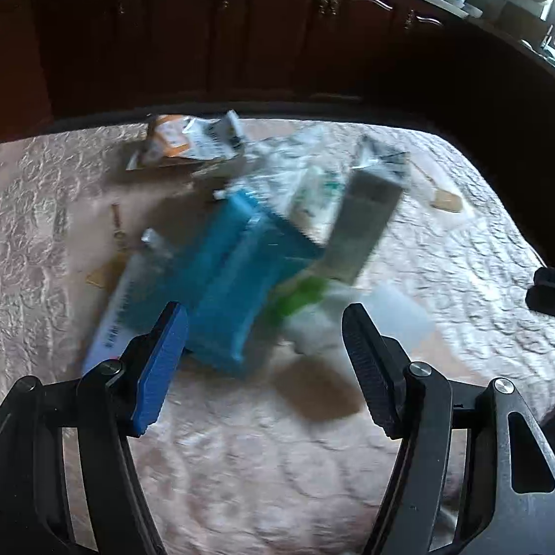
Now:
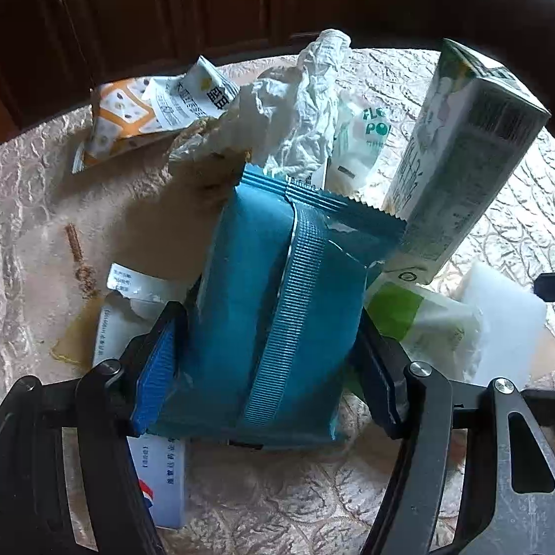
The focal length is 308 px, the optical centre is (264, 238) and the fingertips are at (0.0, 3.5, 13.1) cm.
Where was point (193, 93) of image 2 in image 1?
[220, 136]
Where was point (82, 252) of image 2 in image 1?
[121, 223]
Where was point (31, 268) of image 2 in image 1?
[79, 224]
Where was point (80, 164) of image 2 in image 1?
[133, 165]
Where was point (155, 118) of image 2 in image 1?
[191, 148]
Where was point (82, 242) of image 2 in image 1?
[123, 216]
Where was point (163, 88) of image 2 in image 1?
[200, 127]
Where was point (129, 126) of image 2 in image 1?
[173, 149]
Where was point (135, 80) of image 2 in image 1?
[181, 117]
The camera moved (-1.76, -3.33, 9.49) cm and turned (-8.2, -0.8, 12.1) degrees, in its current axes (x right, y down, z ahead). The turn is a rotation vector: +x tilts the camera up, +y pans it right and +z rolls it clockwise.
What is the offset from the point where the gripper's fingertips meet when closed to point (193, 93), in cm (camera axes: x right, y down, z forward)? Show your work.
Same point in image 1: (220, 136)
Lens distortion: too large to triangulate
Depth ≈ 22.6 cm
Right of the camera ≈ -5.8 cm
Down from the camera ≈ -11.7 cm
From the fingertips = (right, down, depth) − fingertips = (-5.8, -11.7, 22.6) − (0.0, 3.5, 13.1) = (-5.8, -15.2, 9.5) cm
Between the fingers? no
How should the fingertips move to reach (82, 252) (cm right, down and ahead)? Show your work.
Same point in image 1: (121, 223)
Lens distortion: noticeable, but triangulation still works here
Corrected for the turn = (121, 223) rotated by (8.2, 0.8, -12.1) degrees = (120, 209)
Disparity in y = 209 − 252 = -43 px
Pixels from centre = 209 − 238 = -29 px
Depth = (focal length × move down − pixels from centre × move ahead) ÷ disparity = (308 × (-3.33) − (-29) × 9.49) ÷ (-43) = (-1025.64 − (-275.21)) ÷ (-43) = -750.43 ÷ (-43) = 17.5 cm
Right of the camera ≈ -11.9 cm
Down from the camera ≈ 1.0 cm
From the fingertips = (right, down, depth) − fingertips = (-11.9, 1.0, 17.5) − (0.0, 3.5, 13.1) = (-11.9, -2.5, 4.4) cm
Between the fingers? no
